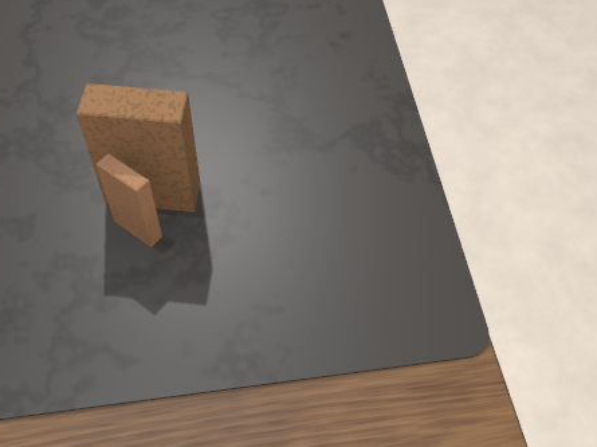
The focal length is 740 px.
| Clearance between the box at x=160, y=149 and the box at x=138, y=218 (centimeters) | 0.4 |
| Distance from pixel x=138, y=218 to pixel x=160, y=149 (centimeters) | 4.1 |
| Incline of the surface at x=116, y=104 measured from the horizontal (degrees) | 0 |
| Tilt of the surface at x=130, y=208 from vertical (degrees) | 0 |
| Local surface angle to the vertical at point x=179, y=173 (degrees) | 0 |
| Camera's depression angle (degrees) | 56 |
